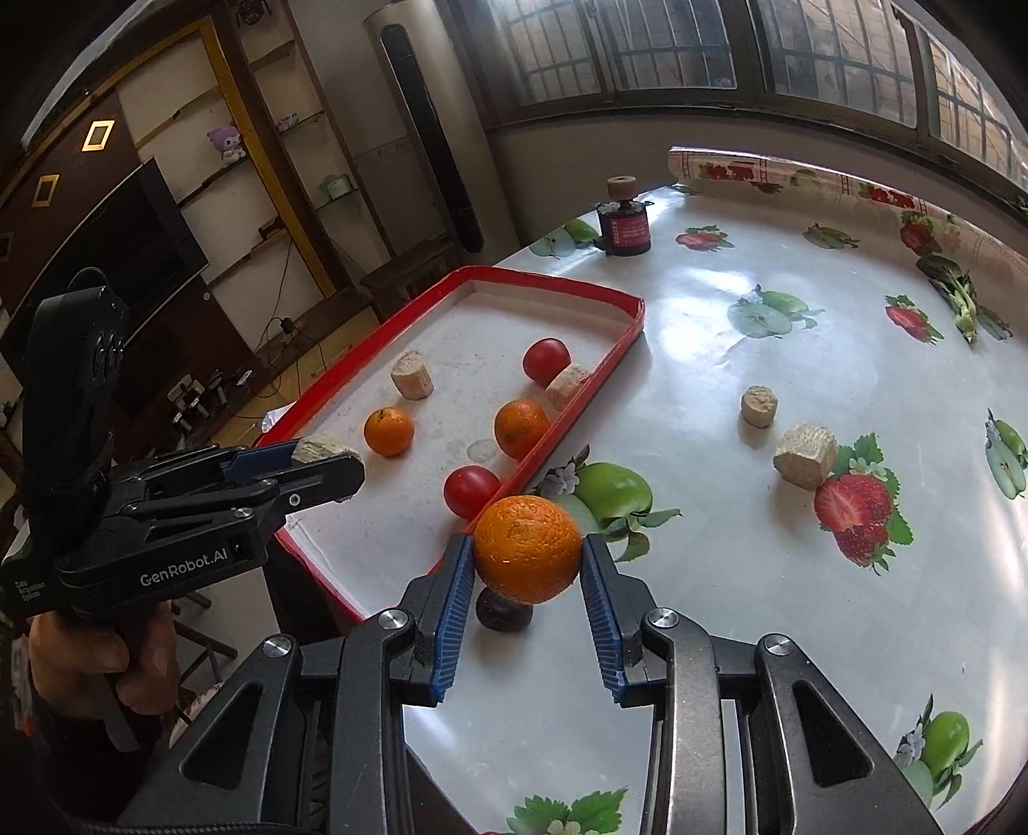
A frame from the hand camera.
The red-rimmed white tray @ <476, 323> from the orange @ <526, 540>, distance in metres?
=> Approx. 0.288 m
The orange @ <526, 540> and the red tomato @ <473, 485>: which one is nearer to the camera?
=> The orange
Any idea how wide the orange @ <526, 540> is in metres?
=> Approx. 0.033 m
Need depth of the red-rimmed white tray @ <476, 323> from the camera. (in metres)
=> Approx. 0.363 m
